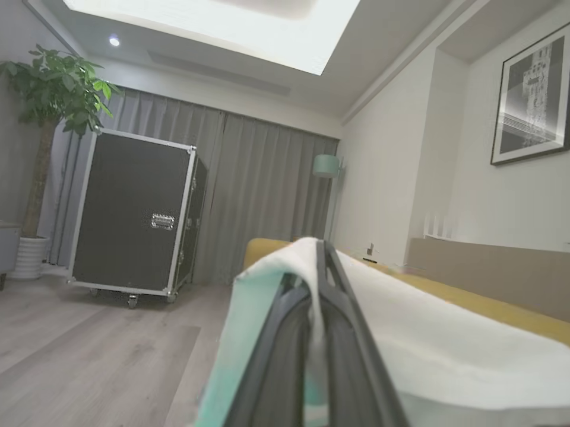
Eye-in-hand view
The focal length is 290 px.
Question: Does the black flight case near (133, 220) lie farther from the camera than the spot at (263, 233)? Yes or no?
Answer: no

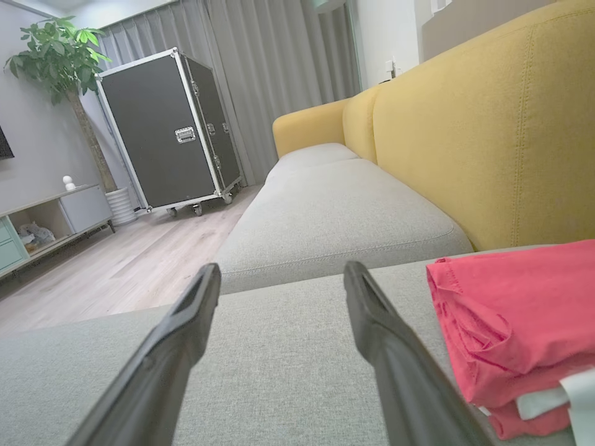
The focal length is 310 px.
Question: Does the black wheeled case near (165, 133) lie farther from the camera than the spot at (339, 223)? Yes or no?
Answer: yes

